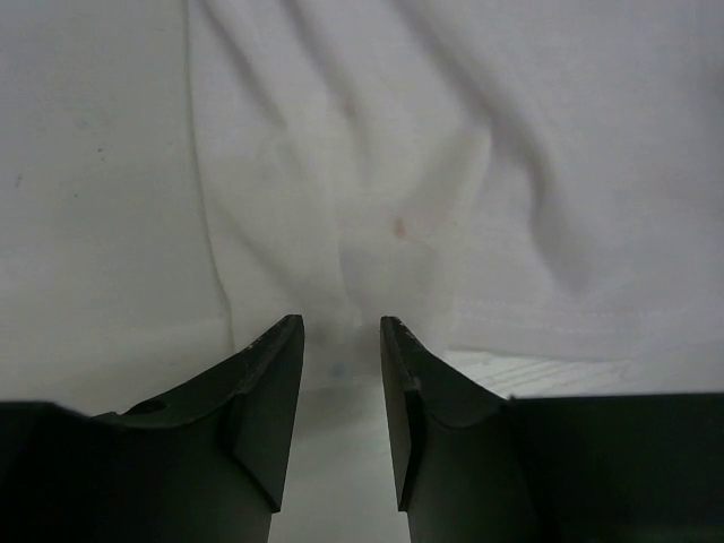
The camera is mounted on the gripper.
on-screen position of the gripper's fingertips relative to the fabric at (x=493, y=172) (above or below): below
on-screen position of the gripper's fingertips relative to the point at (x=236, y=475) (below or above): above
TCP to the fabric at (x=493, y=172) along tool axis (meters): 0.06
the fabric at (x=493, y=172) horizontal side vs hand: right
